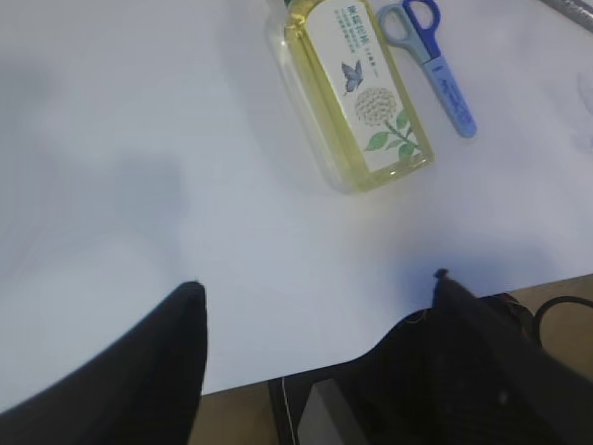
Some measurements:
Give the two-axis move, ignoring depth, that centers the gripper on the scissors.
8.4 centimetres to the right, 3.5 centimetres up
Can you tell how far the scissors is from the camera?
Approximately 39.7 centimetres
camera view, up or down, to get the fingers pointed at the bottle
Up
